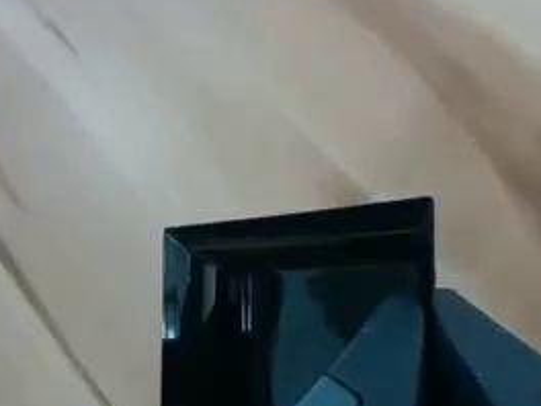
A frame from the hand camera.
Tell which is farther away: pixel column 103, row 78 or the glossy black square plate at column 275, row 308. pixel column 103, row 78
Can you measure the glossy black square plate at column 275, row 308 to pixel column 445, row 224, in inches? 2.2 in
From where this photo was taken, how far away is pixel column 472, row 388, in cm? 7.3 cm
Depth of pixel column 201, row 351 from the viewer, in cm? 13.2 cm
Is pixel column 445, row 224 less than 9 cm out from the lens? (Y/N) N
